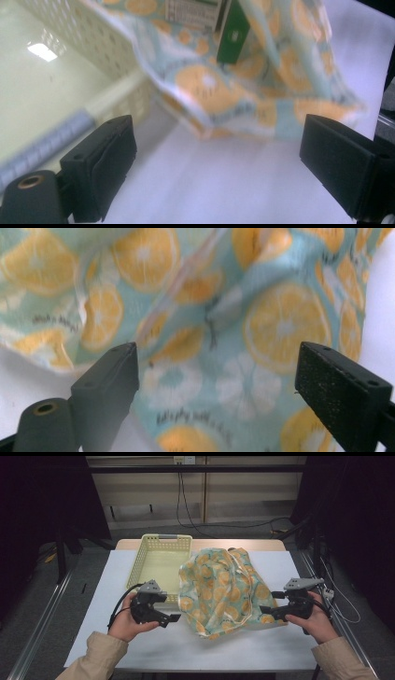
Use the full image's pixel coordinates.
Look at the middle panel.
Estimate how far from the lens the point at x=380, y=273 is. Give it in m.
0.240 metres.
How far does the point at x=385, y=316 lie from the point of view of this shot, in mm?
211 millimetres.
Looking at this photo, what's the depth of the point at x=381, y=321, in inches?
8.2 inches.
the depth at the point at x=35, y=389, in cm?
20.4 centimetres.
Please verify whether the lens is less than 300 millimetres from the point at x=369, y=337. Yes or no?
Yes.
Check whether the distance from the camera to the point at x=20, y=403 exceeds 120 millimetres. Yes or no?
Yes.
